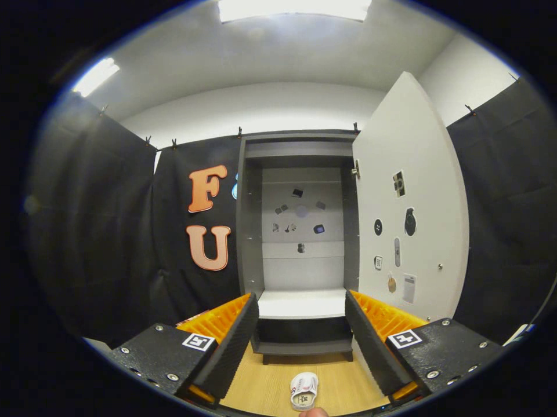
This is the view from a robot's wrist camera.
[INFO] point-to-point distance the cabinet at 302,242–the shelf at 302,304: 28.9 cm
[INFO] viewer distance to the shelf at 302,304: 54.0 cm
[INFO] camera range to the cabinet at 302,242: 74.7 cm
[INFO] camera range to pixel 348,222: 67.1 cm
[INFO] pixel 284,126 farther than pixel 382,167 by: 82.5 cm
[INFO] distance between pixel 348,222 and pixel 148,185: 120.4 cm
[INFO] pixel 148,185 camera distance: 103.4 cm
[INFO] Distance (pixel 428,145, pixel 202,297): 117.2 cm
